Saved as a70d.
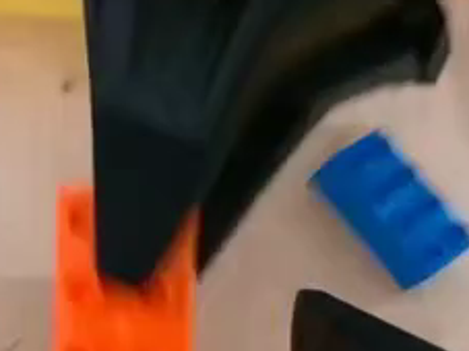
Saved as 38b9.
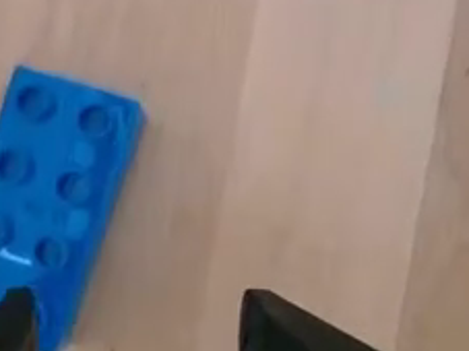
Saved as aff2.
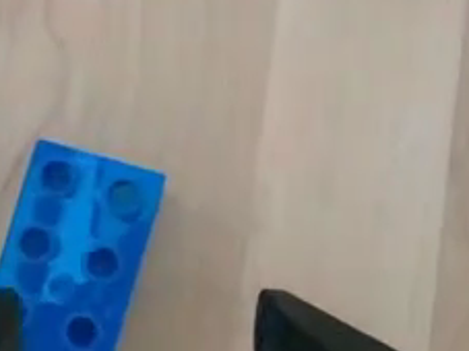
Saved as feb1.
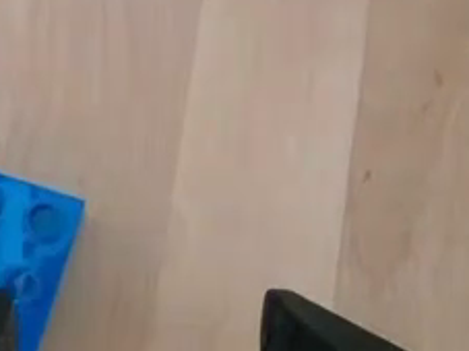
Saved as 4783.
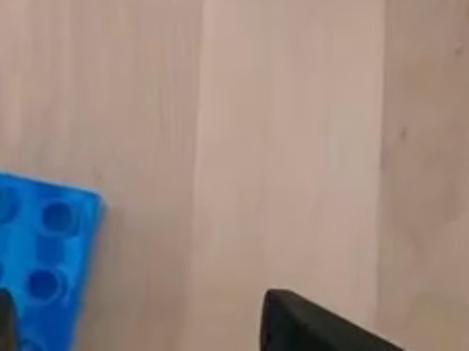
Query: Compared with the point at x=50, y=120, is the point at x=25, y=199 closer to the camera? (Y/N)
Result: Y.
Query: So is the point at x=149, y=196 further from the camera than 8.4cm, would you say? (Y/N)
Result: Y.
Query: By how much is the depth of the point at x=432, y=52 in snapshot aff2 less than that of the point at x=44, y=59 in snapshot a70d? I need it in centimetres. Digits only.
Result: 11.5
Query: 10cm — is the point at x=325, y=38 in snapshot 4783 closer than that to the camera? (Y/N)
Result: N.
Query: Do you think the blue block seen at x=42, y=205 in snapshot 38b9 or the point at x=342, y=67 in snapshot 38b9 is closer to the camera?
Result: blue block seen at x=42, y=205 in snapshot 38b9
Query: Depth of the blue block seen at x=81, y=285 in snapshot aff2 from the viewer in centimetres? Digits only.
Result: 14.6
